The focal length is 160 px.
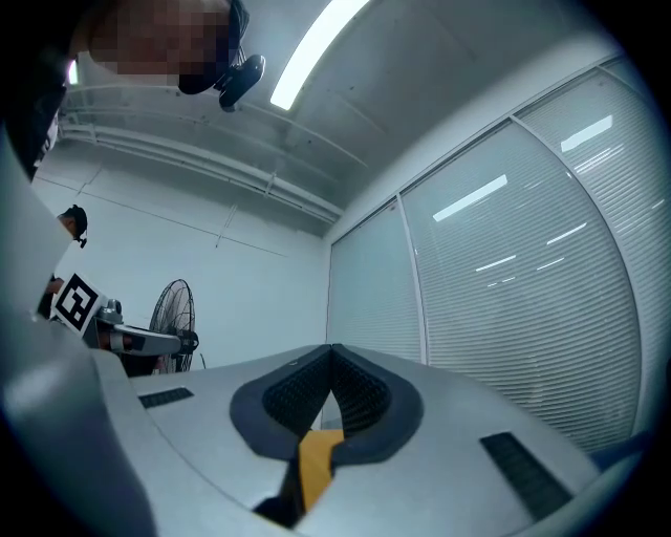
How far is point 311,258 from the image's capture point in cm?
222.8

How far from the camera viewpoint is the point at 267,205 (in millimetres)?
2230

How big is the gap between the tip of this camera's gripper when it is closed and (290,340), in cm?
175.2

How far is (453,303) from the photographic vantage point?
2.435 ft

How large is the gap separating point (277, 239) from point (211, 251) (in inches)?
33.19

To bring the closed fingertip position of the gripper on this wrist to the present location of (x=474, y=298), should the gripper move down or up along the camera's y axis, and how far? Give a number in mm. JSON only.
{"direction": "down", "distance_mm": 112}

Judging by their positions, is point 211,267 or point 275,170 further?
point 275,170

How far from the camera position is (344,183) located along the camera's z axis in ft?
7.757

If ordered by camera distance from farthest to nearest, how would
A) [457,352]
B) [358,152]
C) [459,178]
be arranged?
1. [358,152]
2. [459,178]
3. [457,352]

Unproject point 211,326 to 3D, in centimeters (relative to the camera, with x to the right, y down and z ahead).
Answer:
(-122.1, 59.8, 127.7)

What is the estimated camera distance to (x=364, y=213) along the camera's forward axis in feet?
5.614

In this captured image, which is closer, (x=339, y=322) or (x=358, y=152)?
(x=339, y=322)

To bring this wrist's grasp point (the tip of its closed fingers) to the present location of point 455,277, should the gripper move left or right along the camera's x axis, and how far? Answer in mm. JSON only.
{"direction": "right", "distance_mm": 684}

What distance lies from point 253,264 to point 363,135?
2.232 metres

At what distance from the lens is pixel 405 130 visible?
4.661 feet

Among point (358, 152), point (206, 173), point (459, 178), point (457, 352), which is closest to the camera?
point (457, 352)

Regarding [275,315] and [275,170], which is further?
[275,170]

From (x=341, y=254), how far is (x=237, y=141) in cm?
236.9

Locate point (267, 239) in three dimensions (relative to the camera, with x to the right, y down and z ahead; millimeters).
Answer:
(-896, -351, 2004)

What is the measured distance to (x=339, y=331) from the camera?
152.7 centimetres

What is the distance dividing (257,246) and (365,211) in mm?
1382

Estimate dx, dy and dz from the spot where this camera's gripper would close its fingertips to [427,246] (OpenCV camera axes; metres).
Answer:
(0.623, -0.181, 0.870)

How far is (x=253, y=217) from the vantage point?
2.019 metres

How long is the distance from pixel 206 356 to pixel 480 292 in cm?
214.8

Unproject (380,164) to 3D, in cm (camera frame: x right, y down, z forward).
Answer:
(54.0, -123.2, 169.2)

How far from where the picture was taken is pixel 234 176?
155.4cm

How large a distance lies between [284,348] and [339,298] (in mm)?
802
